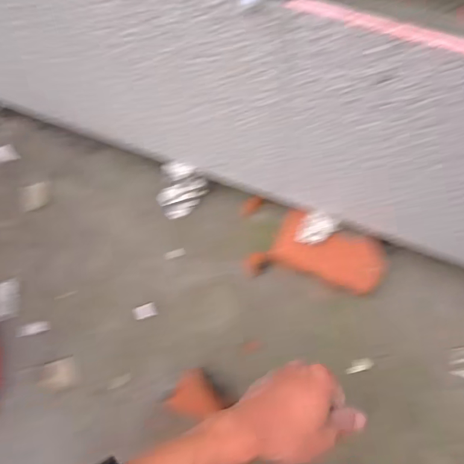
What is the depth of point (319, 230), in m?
0.553
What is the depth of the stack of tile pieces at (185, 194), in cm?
61.2
